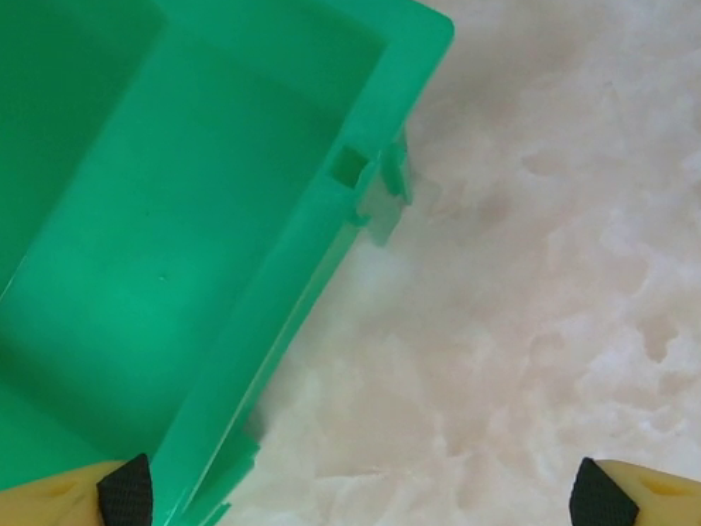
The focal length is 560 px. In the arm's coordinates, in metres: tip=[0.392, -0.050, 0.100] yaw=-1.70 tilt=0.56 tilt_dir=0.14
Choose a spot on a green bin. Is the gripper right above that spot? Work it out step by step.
Green bin: pixel (118, 217)
Where the gripper would land: (402, 409)
Offset right in the picture ≈ -0.100 m
Offset up in the picture ≈ 0.067 m
Picture right, in the arm's axes = (cos(yaw), sin(yaw)) = (cos(-1.70), sin(-1.70)) = (-0.129, -0.992)
Picture up, in the arm's axes = (-sin(yaw), cos(yaw)) = (0.992, -0.129)
Move = offset right × picture right + offset up × picture up = -0.100 × (-0.129, -0.992) + 0.067 × (0.992, -0.129) = (0.079, 0.091) m
Target = tip + move = (0.392, -0.050) + (0.079, 0.091) = (0.471, 0.041) m
Length of the move = √(0.079² + 0.091²) = 0.121 m
Lined up (within 0.02 m)? 0.121 ≥ 0.02, so no
